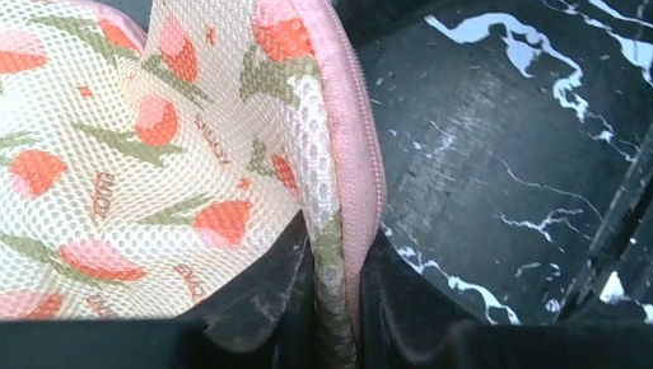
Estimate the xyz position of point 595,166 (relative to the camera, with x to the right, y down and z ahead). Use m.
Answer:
(0.136, -0.009, 0.272)

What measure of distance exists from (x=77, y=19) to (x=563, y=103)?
22.8cm

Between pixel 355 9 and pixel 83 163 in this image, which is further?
pixel 83 163

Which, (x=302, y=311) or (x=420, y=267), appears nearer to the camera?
(x=302, y=311)

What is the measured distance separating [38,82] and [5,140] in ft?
0.086

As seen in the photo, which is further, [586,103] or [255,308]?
[586,103]

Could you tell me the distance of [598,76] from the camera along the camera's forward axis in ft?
0.883

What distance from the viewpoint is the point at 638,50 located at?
269 mm

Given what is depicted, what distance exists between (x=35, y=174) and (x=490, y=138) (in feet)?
0.651

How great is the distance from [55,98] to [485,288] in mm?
211

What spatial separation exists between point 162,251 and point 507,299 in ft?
0.564

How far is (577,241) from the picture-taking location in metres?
0.274

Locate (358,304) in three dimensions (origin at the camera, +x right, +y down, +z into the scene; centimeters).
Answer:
(0.6, 2.3, 10.9)

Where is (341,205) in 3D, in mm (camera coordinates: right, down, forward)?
(3, 4, 110)

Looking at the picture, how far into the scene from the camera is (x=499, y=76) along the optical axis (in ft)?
0.875

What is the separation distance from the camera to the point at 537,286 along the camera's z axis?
0.274m

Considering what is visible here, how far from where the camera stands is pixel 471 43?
265 millimetres

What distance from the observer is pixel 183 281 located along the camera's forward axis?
0.623 ft

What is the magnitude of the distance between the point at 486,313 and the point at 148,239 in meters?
0.170

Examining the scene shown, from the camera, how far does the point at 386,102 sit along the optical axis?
0.265 metres

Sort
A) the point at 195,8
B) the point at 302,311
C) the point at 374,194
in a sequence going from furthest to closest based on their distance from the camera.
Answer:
the point at 195,8 → the point at 374,194 → the point at 302,311

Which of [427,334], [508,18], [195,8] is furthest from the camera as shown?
[508,18]

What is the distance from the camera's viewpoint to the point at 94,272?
193 mm
